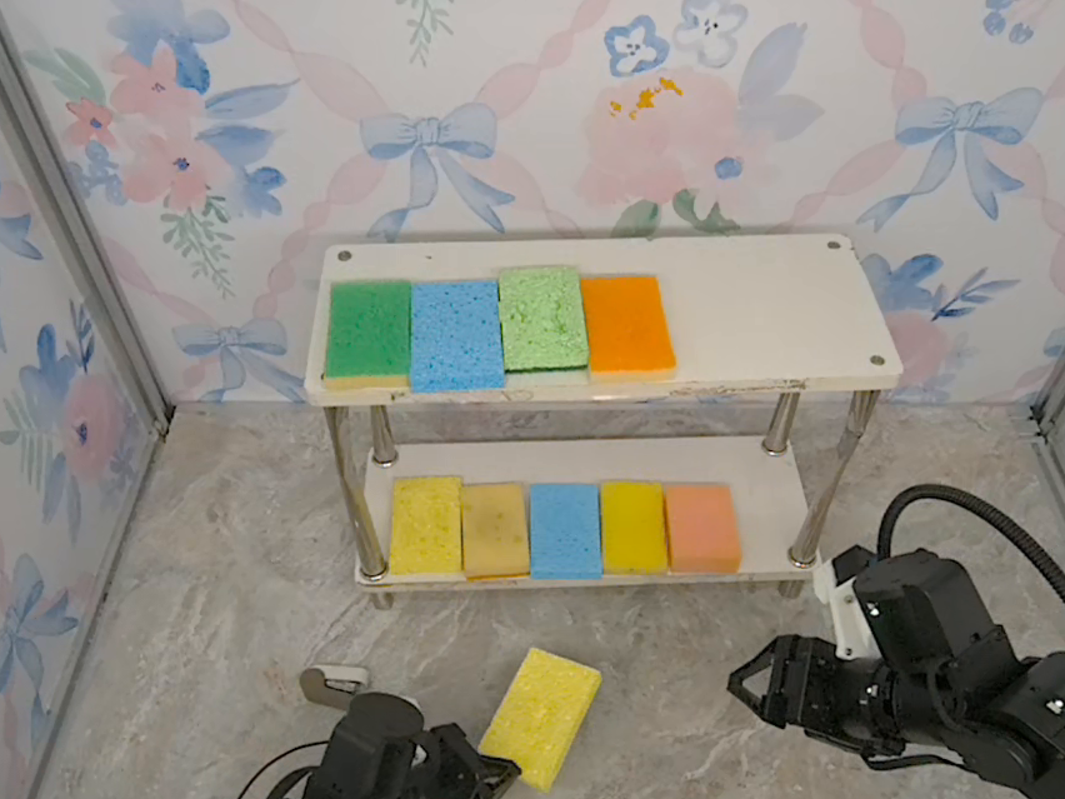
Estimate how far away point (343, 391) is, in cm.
76.0
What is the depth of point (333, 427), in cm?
80.0
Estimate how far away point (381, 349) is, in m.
0.763
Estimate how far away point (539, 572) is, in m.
0.977
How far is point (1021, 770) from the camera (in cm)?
51.3
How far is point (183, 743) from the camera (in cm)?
94.3
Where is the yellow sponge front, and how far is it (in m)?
(634, 535), 1.001 m
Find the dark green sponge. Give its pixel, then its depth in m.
(368, 336), 0.770 m
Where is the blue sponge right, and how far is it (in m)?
(565, 520), 1.019 m
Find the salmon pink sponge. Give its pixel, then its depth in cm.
(703, 522), 101.2 cm
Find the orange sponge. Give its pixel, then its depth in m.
(629, 336), 0.778 m
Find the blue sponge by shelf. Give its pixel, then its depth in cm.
(458, 335), 78.2 cm
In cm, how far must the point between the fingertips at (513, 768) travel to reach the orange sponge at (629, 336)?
39.9
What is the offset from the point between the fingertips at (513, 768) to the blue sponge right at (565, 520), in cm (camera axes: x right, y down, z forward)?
5.0, -22.2, 17.0
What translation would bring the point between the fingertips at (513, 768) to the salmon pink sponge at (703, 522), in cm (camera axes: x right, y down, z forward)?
19.9, -22.1, 16.3
